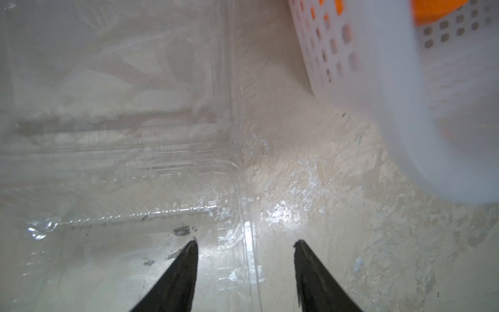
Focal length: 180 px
[request] Estimate how much forward motion is left before the fingertips come level with the empty container at x=121, y=121.
[reply] 68 mm
[request] Before grasping the empty container at x=121, y=121, what lateral and vertical alignment move is needed?
[reply] left by 98 mm; up by 49 mm
